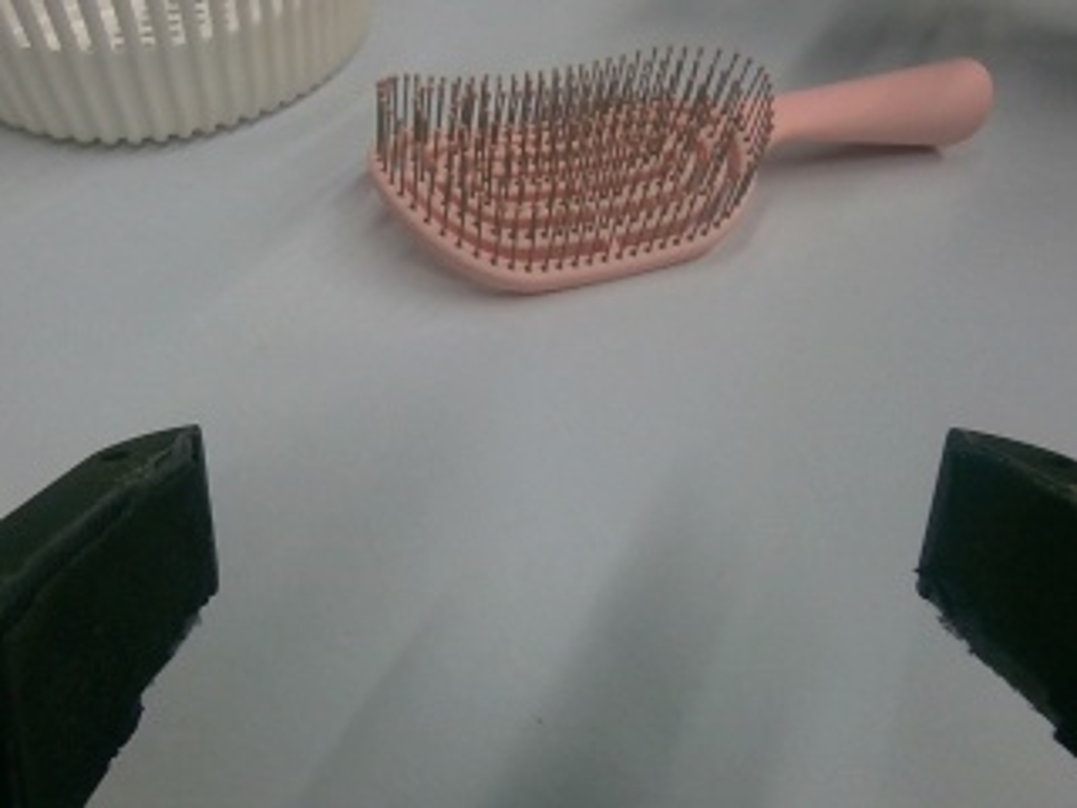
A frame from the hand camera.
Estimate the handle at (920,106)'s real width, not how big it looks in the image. 2.1 cm
